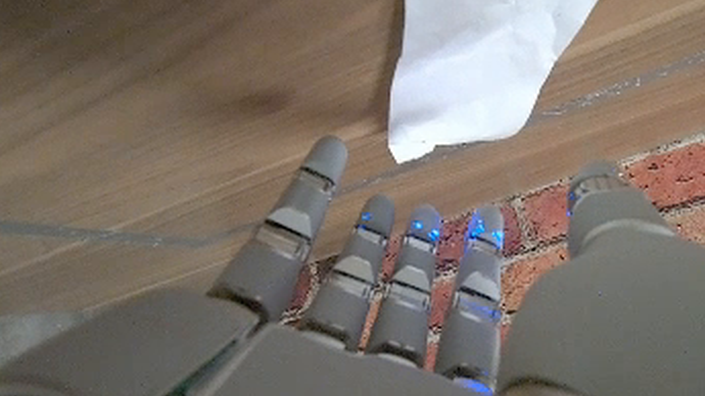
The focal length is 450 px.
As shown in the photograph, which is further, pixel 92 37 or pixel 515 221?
pixel 515 221

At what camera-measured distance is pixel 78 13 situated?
0.478 feet

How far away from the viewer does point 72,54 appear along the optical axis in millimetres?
160

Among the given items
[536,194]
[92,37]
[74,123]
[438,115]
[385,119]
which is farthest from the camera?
[536,194]

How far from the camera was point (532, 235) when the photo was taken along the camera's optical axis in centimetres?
53.1

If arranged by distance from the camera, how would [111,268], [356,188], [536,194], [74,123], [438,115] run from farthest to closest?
[536,194] > [111,268] > [356,188] > [438,115] > [74,123]

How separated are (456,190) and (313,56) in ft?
0.963

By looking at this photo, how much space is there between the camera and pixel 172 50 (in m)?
0.166

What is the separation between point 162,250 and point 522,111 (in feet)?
0.988

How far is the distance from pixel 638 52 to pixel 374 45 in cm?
16.0

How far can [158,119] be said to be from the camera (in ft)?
0.676

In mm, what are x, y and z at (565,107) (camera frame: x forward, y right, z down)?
(294, 145, -57)

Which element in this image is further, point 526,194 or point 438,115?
point 526,194

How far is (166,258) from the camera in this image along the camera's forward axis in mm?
427

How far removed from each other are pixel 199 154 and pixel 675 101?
0.351 m

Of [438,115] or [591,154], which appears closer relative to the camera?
[438,115]

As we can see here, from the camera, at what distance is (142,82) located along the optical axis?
0.180 metres

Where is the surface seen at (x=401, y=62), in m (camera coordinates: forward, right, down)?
(0.190, 0.022, -0.050)

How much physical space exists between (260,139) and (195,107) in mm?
44

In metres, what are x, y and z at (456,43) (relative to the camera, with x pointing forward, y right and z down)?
(0.186, 0.044, -0.057)

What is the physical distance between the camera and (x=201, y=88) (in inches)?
7.50

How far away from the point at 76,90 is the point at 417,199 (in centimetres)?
30.8

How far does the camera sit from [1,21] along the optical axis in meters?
0.144
